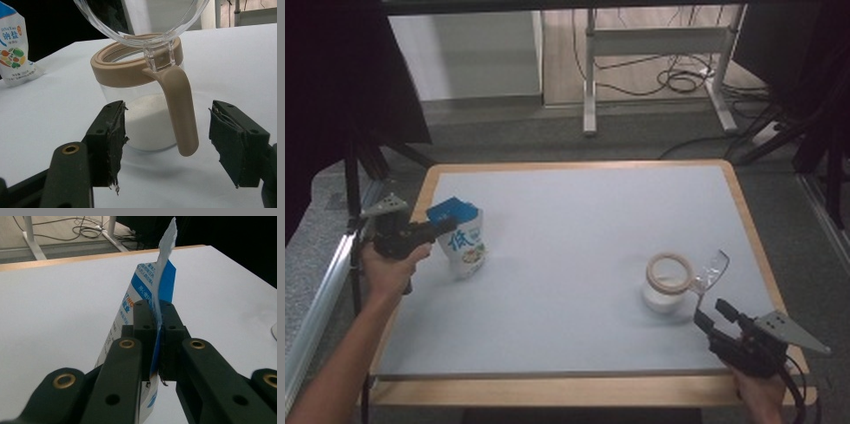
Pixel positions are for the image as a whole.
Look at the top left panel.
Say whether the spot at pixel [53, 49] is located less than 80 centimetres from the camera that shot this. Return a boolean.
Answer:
False
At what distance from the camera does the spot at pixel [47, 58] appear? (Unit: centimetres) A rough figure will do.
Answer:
59 centimetres.
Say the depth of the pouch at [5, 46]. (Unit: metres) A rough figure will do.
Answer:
0.41 metres.
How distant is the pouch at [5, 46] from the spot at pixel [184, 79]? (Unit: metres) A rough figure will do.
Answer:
0.43 metres.
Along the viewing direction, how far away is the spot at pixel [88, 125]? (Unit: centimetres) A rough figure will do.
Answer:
25 centimetres.
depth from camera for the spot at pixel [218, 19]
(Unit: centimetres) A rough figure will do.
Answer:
224 centimetres.
